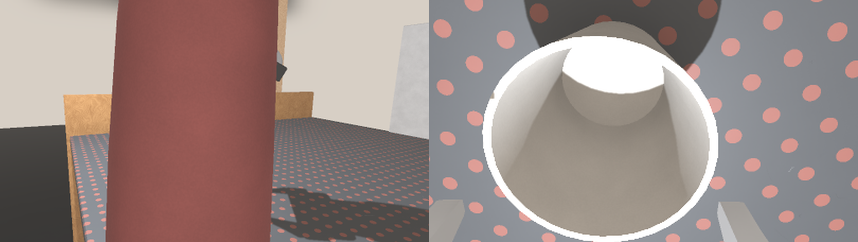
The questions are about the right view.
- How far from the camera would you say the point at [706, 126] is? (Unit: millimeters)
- Around 143 millimeters.
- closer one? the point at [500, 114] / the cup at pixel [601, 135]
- The point at [500, 114].
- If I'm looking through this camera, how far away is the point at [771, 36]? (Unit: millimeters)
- Around 210 millimeters.
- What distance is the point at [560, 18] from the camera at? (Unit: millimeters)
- Around 204 millimeters.
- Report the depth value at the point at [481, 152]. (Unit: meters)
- Around 0.239 meters.
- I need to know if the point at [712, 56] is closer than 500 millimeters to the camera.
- Yes.
